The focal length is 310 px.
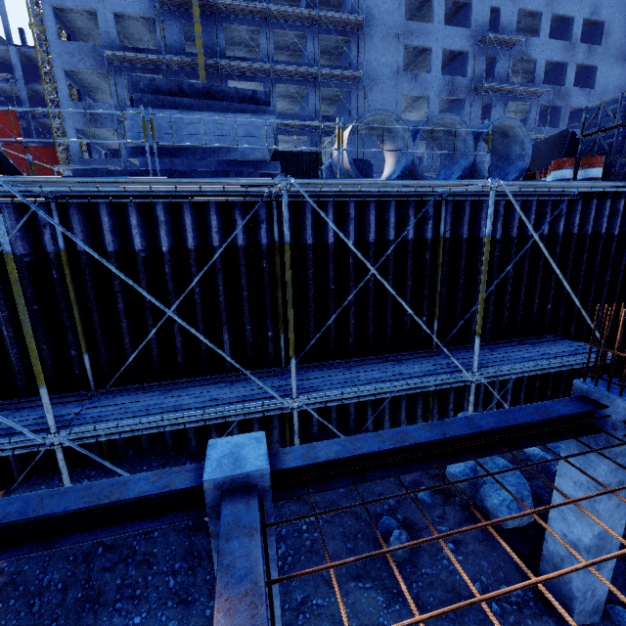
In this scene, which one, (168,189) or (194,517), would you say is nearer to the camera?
(194,517)

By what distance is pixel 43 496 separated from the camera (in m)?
2.90

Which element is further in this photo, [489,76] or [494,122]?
[489,76]

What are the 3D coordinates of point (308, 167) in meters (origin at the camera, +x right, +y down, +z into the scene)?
(-0.34, -11.26, 24.27)

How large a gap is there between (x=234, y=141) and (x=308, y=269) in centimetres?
499

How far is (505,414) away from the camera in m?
3.96

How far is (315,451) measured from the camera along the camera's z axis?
3.39m

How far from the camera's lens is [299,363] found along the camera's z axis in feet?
25.4

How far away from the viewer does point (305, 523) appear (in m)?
6.04

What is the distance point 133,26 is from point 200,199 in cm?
3196

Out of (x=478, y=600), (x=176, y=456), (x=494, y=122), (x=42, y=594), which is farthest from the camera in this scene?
(x=494, y=122)

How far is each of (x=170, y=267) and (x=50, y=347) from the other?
2879 mm

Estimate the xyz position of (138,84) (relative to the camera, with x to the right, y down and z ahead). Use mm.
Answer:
(-4894, -6402, 8773)

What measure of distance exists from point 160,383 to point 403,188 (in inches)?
248

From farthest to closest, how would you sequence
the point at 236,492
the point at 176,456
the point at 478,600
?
1. the point at 176,456
2. the point at 236,492
3. the point at 478,600

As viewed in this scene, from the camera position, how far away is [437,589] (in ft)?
16.8

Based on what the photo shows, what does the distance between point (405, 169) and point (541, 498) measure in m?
7.80

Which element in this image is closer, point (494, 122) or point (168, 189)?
point (168, 189)

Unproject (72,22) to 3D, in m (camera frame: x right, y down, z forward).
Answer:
(-19.36, -23.46, 25.23)

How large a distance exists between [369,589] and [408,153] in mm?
8903

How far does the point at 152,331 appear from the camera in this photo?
666cm

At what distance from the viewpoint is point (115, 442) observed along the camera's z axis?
23.2 ft

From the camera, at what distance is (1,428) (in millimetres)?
5375
